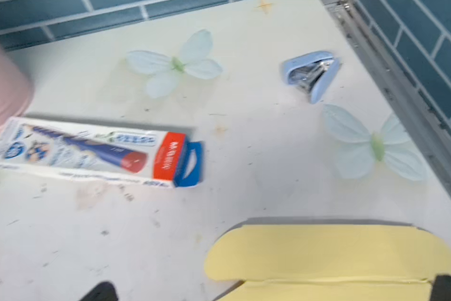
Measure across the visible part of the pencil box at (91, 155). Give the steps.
Real size ~ 5.2 cm
Opposite edges: (89, 179), (94, 124)
Size in pixels = sqrt((94 - 89)**2 + (179 - 124)**2) = 55 px
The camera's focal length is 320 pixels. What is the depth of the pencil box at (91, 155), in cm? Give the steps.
Distance from the camera = focal length * real size / size in pixels = 320 * 5.2 / 55 = 30.3 cm
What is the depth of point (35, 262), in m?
0.263
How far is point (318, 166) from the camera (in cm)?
31.2
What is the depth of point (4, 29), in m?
0.407
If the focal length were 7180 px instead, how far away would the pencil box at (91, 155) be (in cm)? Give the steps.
Distance from the camera = focal length * real size / size in pixels = 7180 * 5.2 / 55 = 678.8 cm
